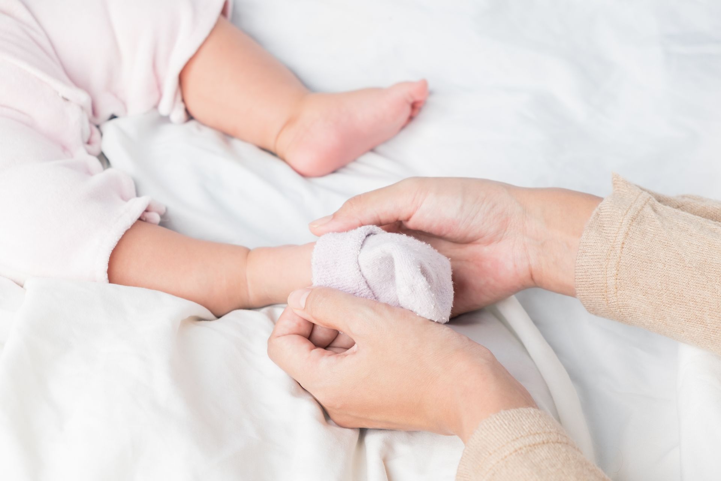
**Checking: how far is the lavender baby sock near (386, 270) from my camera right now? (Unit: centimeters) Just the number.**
46.5

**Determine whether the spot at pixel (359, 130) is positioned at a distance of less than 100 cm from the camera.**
yes

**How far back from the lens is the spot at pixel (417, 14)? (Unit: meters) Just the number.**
0.645

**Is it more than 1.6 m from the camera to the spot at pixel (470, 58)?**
no

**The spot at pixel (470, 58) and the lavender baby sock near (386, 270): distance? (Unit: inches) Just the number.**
9.6

